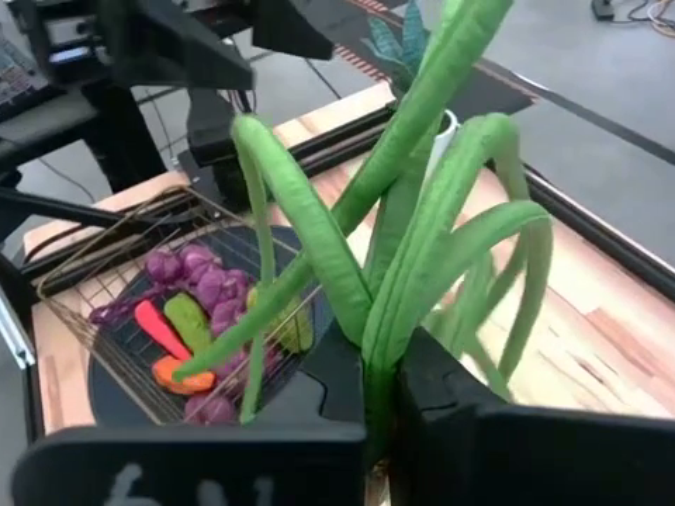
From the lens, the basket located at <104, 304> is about 64.1 centimeters away.
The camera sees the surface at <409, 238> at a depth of 9.1 centimeters.
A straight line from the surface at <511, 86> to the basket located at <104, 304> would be 245.0 centimeters long.
